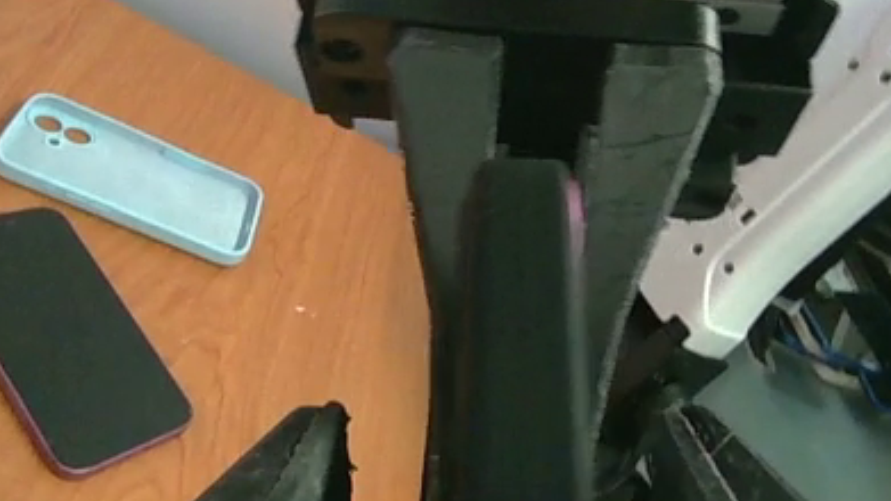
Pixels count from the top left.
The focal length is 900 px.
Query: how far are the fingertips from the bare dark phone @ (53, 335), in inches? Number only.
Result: 15.2
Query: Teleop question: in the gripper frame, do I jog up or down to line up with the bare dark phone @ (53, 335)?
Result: down
